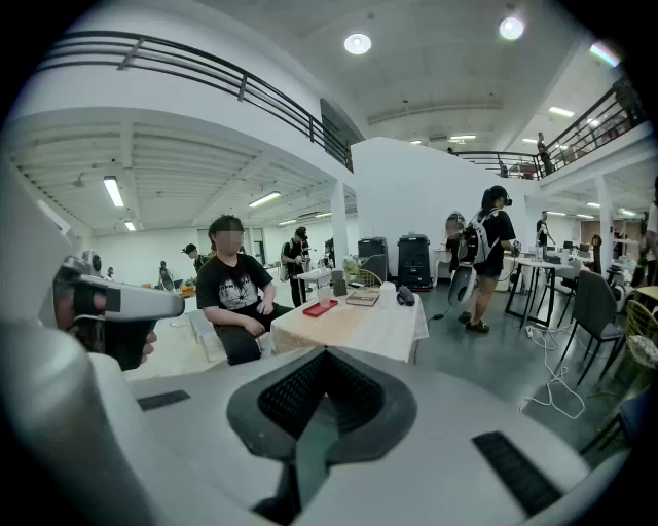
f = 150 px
The direct distance between the tray near (x=320, y=307) and the surface at (x=394, y=152) works out to 3.91 m.
The vector from the surface at (x=424, y=176) to the surface at (x=436, y=189) has a length of 0.40 m.
The tray near (x=320, y=307) and the surface at (x=417, y=162) differ in depth, and the closer of them is the tray near (x=320, y=307).
The picture puts the surface at (x=449, y=193) at a depth of 2.59 m.
The depth at the surface at (x=424, y=176) is 2.77 m.
The surface at (x=284, y=335) is at a depth of 0.65 m.
Comparing the surface at (x=236, y=273) and the surface at (x=436, y=189), the more distant object is the surface at (x=436, y=189).
